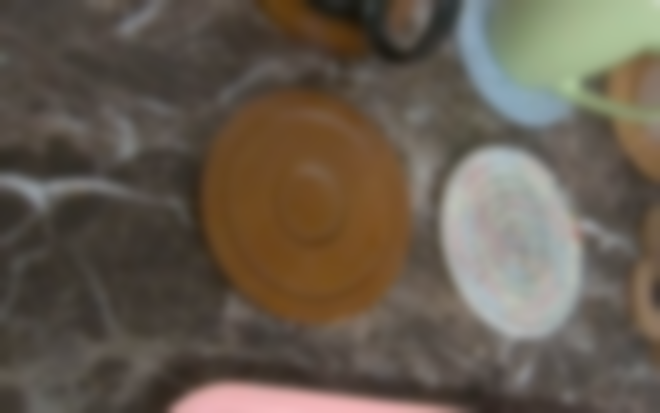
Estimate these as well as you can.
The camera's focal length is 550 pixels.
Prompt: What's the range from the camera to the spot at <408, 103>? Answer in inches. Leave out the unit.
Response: 12.5

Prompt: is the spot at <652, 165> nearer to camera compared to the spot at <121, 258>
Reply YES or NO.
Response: NO.

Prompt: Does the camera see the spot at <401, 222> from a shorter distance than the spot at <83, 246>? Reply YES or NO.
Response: NO.

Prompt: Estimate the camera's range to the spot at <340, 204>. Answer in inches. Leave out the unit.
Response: 10.9

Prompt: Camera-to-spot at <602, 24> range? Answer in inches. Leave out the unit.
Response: 10.9

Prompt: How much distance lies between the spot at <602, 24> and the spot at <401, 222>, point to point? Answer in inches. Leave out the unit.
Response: 5.5

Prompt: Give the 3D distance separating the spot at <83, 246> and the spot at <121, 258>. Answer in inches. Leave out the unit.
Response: 0.6

